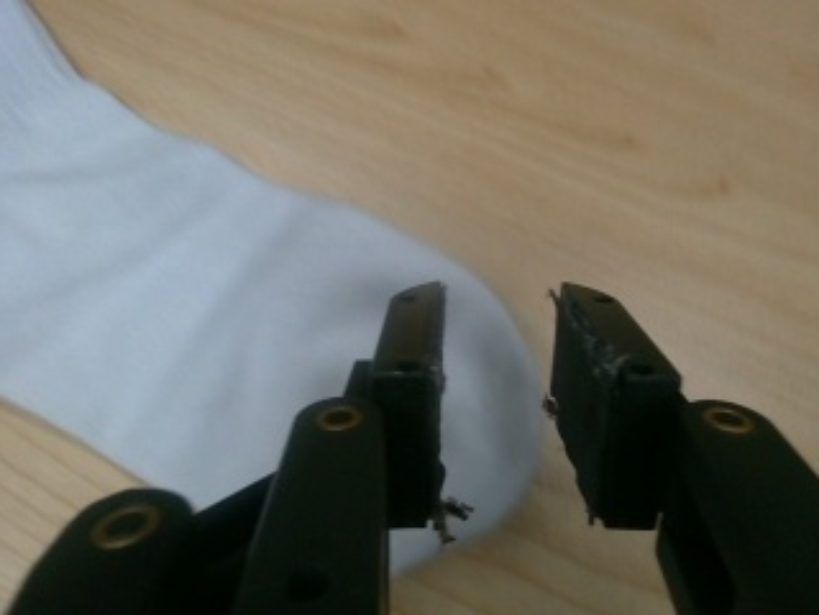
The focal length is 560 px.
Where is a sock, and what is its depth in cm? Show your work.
Pixel: (152, 293)
Opposite edges: (94, 446), (254, 178)
Apparent span = sqrt((254 - 94)^2 + (446 - 178)^2) = 312 px
Physical span ≈ 8.2 cm
Distance = focal length * physical span / apparent span = 560 * 8.2 / 312 = 14.7 cm
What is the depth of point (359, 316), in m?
0.152
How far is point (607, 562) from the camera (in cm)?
13.8
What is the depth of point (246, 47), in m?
0.177
